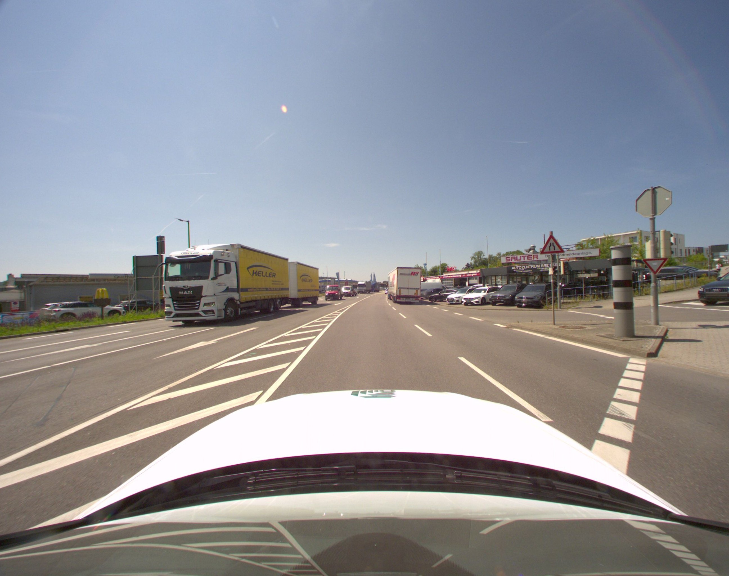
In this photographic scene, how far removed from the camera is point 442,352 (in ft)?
21.8

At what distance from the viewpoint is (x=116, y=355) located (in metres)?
7.06

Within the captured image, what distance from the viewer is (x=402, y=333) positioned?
9621mm

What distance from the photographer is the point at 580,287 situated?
19.5 metres

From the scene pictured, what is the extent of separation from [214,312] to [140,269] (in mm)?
11283

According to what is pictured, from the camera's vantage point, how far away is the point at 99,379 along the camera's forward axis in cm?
505

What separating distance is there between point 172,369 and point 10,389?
2.27 meters

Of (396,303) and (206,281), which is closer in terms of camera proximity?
(206,281)

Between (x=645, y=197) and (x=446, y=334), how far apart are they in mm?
7936

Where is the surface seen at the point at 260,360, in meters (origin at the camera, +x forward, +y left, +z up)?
(6.09, 2.43, -1.64)

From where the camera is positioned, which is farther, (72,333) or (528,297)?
(528,297)

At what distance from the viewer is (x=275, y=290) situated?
19014 millimetres

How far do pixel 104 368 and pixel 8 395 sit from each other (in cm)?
142

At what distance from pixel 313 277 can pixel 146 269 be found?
44.9 ft

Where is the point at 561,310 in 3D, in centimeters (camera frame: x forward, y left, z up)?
(1650, -1160, -146)

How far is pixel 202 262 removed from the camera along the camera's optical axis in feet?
41.4

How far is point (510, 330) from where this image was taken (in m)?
10.1

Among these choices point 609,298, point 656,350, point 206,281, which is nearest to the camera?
point 656,350

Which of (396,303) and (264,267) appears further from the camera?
(396,303)

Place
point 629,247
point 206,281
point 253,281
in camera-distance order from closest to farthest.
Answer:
1. point 629,247
2. point 206,281
3. point 253,281

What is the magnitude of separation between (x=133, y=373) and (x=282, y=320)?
350 inches

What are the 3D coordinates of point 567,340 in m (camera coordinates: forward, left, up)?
(8.08, -5.87, -1.57)

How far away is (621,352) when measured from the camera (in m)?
6.44
